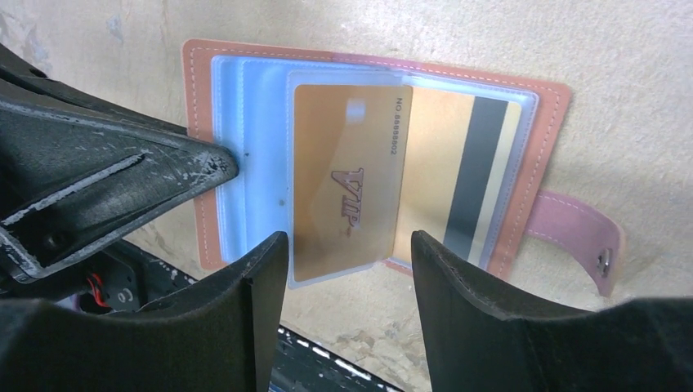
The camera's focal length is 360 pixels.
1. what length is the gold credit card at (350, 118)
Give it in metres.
0.083 m.
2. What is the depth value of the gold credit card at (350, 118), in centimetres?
14.2 cm.
